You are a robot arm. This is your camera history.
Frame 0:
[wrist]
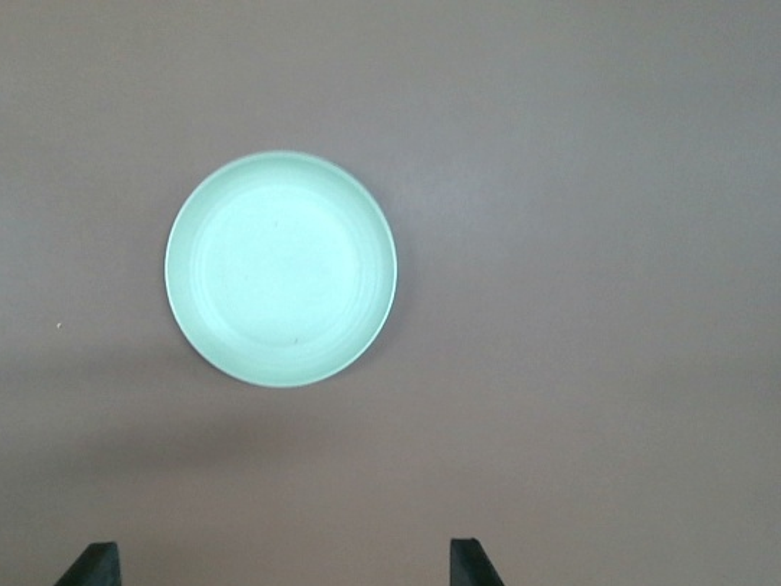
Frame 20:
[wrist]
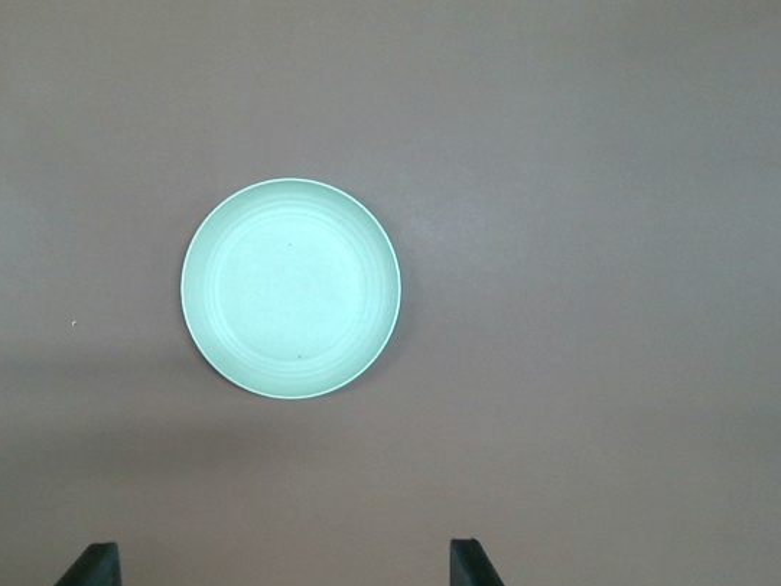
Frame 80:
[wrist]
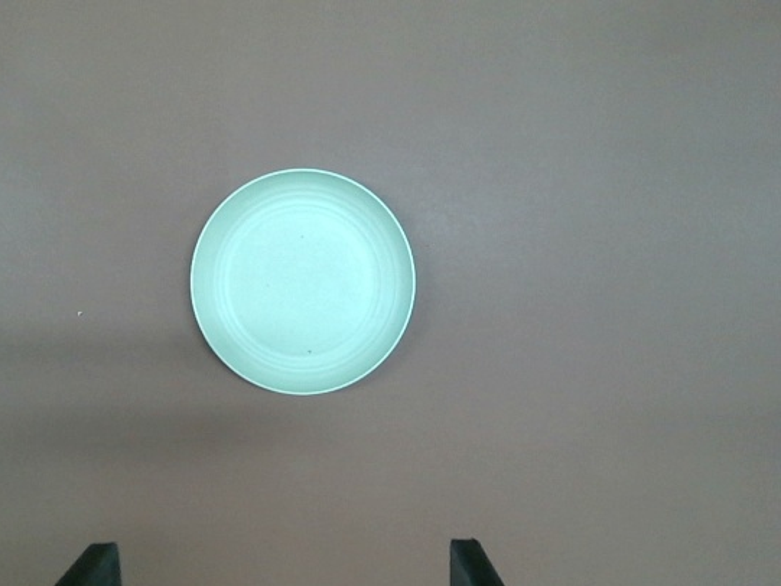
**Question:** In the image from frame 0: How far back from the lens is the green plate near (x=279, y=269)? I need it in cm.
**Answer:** 56.1 centimeters.

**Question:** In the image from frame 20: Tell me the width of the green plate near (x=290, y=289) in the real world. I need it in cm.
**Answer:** 22.5 centimeters.

